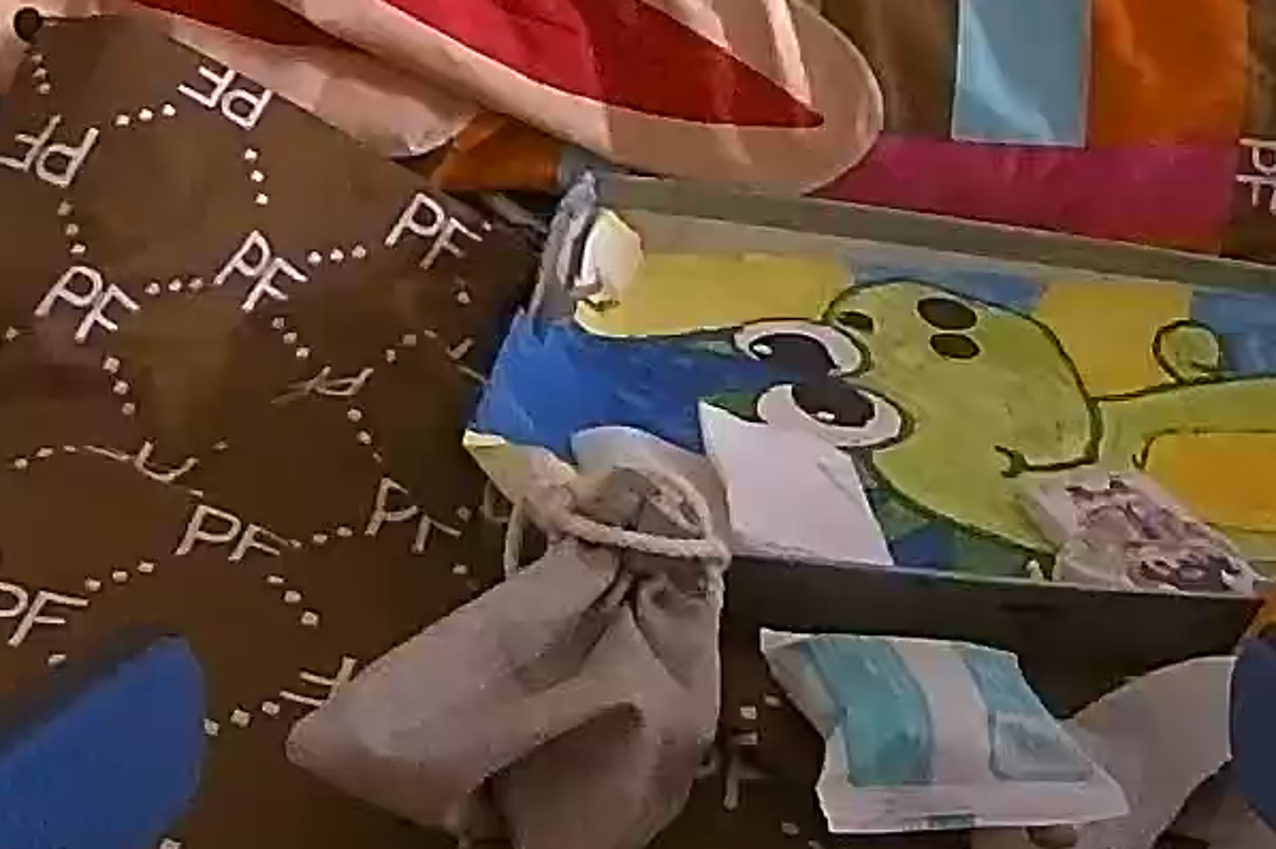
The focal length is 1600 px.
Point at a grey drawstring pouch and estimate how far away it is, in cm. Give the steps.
Pixel: (562, 670)
Endpoints: (480, 597), (683, 805)
Apparent size = sqrt((683 - 480)**2 + (805 - 597)**2) = 291 px
True size ~ 7.1 cm
Depth = focal length * true size / apparent size = 1600 * 7.1 / 291 = 39.0 cm
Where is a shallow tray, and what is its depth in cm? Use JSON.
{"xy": [997, 591], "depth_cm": 45.8}
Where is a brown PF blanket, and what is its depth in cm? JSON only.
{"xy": [103, 491], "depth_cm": 46.8}
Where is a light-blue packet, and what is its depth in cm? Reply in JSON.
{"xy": [942, 722], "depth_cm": 36.7}
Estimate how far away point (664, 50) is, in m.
0.669
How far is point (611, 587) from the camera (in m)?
0.413
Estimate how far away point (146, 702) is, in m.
0.121
